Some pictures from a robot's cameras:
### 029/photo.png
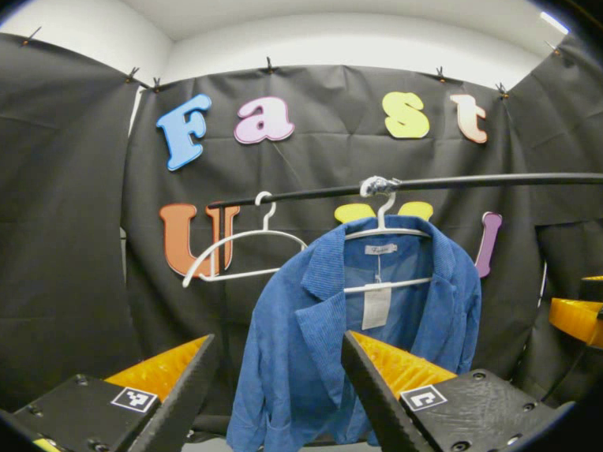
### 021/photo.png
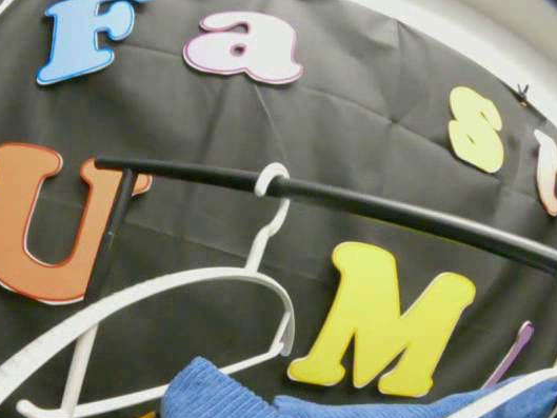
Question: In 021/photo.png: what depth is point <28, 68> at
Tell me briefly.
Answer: It's 467mm away.

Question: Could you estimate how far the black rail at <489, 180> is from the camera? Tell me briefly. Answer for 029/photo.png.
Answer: It's 258mm away.

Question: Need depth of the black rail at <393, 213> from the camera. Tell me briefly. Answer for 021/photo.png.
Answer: Around 199mm.

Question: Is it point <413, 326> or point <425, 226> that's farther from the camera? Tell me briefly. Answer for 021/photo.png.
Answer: Point <413, 326> is more distant.

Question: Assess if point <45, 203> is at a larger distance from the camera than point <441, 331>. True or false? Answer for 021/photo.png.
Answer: false

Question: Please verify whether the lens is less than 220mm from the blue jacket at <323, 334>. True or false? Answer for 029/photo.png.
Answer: false

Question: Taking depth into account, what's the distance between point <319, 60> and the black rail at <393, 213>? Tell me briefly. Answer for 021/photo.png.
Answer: Approximately 540mm.

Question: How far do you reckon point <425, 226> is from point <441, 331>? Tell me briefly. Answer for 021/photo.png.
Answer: Roughly 508mm.

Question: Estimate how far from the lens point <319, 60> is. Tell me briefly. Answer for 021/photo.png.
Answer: Roughly 620mm.

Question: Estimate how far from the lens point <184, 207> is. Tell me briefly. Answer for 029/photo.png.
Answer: I'd say 803mm.

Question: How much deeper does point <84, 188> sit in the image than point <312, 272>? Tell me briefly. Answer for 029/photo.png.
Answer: Just about 264mm.

